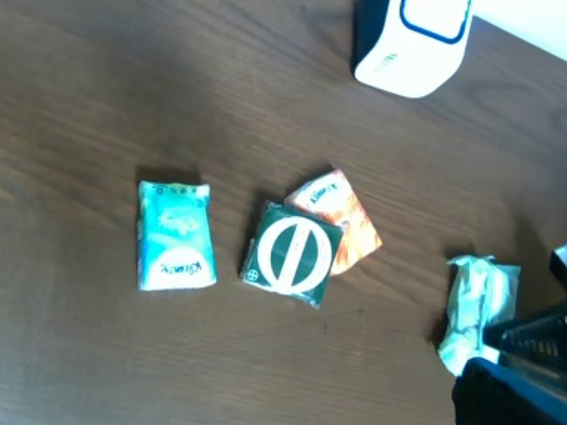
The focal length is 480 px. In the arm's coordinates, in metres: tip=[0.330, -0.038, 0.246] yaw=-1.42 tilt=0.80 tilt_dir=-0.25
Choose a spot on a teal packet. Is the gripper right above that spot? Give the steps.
Teal packet: at (176, 252)
Going straight down, the gripper lands at: (78, 359)
Gap right in the image: about 0.056 m
Gap up in the image: about 0.071 m
Image right, in the arm's axes = (cos(yaw), sin(yaw)) = (cos(-1.42), sin(-1.42)) = (0.150, -0.989)
Image up, in the arm's axes = (-sin(yaw), cos(yaw)) = (0.989, 0.150)
Move = gap right * image right + gap up * image up = 0.056 * (0.150, -0.989) + 0.071 * (0.989, 0.150) = (0.079, -0.045) m
Target = tip + move = (0.330, -0.038) + (0.079, -0.045) = (0.409, -0.083) m
Length of the move = sqrt(0.079^2 + (-0.045)^2) = 0.091 m
Lined up (within 0.02 m)? 0.091 >= 0.02, so no
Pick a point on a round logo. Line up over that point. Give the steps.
Round logo: at (305, 225)
Going straight down, the gripper lands at: (78, 359)
Gap right in the image: about 0.152 m
Gap up in the image: about 0.096 m
Image right, in the arm's axes = (cos(yaw), sin(yaw)) = (cos(-1.42), sin(-1.42)) = (0.150, -0.989)
Image up, in the arm's axes = (-sin(yaw), cos(yaw)) = (0.989, 0.150)
Move = gap right * image right + gap up * image up = 0.152 * (0.150, -0.989) + 0.096 * (0.989, 0.150) = (0.118, -0.136) m
Target = tip + move = (0.330, -0.038) + (0.118, -0.136) = (0.448, -0.174) m
Length of the move = sqrt(0.118^2 + (-0.136)^2) = 0.180 m
Already lined up (within 0.02 m)? 0.180 >= 0.02, so no
